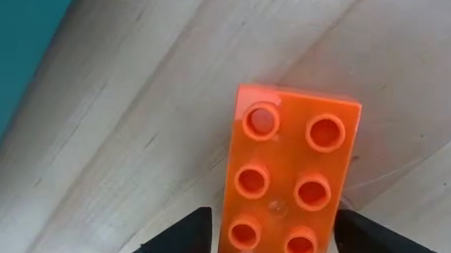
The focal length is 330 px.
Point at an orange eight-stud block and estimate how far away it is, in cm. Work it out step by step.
Position in the image: (287, 196)
Edges: (226, 187), (337, 207)
Span in pixels = sqrt((337 - 226)^2 + (207 - 187)^2) = 113 px
Physical span: about 2.9 cm
Depth = focal length * physical span / span in pixels = 330 * 2.9 / 113 = 8.5 cm
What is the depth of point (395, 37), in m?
0.08
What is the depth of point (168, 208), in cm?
11.0
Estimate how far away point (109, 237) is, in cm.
11.8
